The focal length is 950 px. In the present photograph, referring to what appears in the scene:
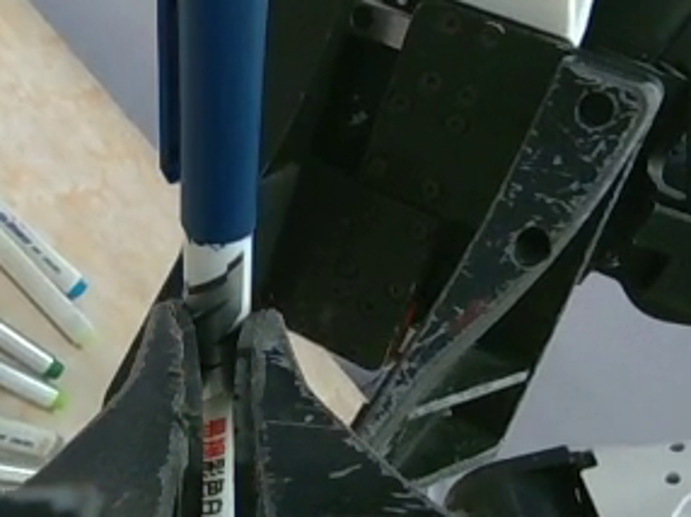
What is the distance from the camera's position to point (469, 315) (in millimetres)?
207

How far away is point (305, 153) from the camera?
0.799 ft

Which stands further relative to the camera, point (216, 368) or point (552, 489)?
point (552, 489)

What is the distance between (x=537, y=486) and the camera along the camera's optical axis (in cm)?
46.5

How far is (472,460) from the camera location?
0.245m

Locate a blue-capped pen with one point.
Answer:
[213,465]

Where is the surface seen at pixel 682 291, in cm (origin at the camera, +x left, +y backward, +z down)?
(-10.9, -32.6, 1.0)

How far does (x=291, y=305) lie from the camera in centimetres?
26.7

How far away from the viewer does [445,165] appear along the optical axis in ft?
0.788

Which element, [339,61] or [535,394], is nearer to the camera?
[339,61]

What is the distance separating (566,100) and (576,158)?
0.043 ft

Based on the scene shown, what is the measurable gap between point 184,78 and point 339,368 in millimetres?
615

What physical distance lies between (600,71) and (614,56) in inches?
2.42

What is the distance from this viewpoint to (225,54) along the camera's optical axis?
118 mm

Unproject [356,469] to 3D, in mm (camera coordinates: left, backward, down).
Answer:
(-1, -86, 19)

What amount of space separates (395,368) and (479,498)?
11.31 inches

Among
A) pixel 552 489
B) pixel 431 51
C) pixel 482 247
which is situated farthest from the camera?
pixel 552 489

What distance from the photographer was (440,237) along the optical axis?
0.247 meters
